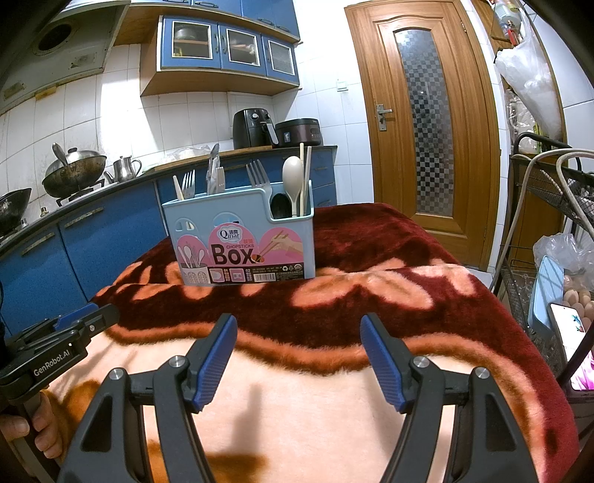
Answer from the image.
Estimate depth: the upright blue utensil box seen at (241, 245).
25 cm
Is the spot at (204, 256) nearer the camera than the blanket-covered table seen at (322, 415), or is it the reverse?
the blanket-covered table seen at (322, 415)
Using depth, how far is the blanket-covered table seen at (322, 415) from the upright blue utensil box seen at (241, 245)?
20 cm
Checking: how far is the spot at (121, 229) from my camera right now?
57 cm
